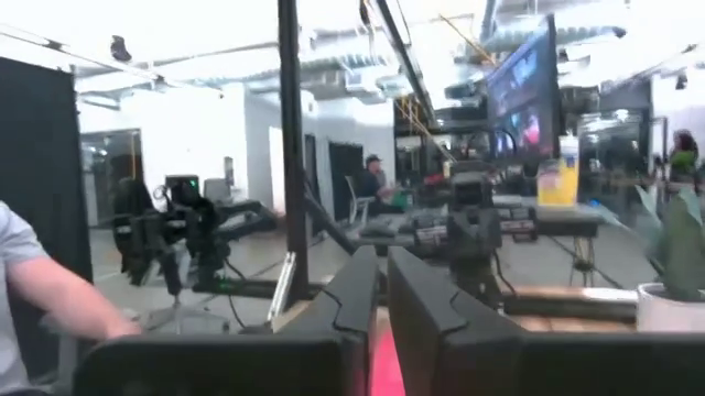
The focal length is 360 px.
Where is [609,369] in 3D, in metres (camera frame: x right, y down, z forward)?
(0.026, 0.017, 0.035)

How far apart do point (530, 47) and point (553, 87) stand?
19.8 centimetres

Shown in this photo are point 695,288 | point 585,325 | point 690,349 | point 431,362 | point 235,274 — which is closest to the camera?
point 690,349

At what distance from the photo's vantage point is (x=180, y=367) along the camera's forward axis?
0.115 ft

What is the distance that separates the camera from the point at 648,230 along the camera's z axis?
21.46 inches

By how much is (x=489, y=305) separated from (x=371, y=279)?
0.676 metres

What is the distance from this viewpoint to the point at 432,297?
0.073m

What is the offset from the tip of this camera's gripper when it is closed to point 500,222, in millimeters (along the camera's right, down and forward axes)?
(220, 17, 436)

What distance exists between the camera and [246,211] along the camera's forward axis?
969mm

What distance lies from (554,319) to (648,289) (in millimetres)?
151

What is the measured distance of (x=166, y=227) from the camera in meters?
0.685

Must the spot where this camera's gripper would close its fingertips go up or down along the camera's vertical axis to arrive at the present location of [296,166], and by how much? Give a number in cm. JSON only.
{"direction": "up", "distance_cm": 8.7}

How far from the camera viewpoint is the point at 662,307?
534 millimetres

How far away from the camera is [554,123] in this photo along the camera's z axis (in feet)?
3.052

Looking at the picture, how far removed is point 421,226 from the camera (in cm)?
59.7

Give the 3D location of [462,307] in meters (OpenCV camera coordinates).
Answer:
(0.021, 0.021, 0.068)

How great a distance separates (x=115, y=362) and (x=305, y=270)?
0.768 meters

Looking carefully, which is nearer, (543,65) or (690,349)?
(690,349)

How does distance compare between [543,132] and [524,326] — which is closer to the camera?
[524,326]

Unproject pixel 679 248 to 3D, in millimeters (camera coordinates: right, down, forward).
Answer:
(467, 69, 501)

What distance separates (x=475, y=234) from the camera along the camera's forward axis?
20.82 inches

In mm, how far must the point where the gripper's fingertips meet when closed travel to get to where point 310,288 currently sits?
736

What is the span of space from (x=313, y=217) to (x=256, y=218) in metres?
0.290

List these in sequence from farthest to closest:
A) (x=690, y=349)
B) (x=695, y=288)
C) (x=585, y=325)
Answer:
(x=585, y=325) → (x=695, y=288) → (x=690, y=349)

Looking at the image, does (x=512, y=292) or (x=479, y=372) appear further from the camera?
(x=512, y=292)

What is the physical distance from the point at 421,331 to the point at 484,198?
1.739 ft

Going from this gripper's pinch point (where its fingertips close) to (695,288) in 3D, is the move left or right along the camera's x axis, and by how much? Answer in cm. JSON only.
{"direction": "right", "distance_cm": 49.7}
